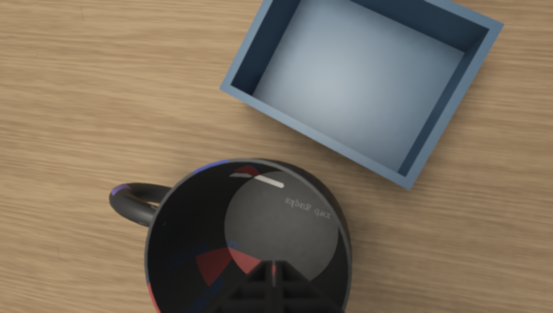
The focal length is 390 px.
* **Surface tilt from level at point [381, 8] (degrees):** 90
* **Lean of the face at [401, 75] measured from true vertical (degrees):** 90
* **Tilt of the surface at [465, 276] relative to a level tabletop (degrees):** 0
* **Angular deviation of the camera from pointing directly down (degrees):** 12
